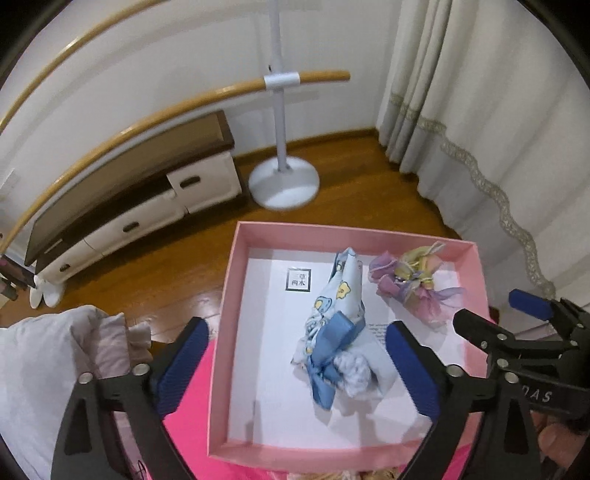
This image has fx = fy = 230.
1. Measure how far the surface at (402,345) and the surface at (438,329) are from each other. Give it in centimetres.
~23.9 cm
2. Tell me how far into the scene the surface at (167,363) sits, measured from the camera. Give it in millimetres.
~70 mm
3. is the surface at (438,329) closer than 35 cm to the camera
Yes
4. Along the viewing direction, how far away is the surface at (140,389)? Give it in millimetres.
~53 mm
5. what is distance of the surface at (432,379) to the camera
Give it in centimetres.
~5.8 cm
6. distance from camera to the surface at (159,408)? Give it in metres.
~0.054 m
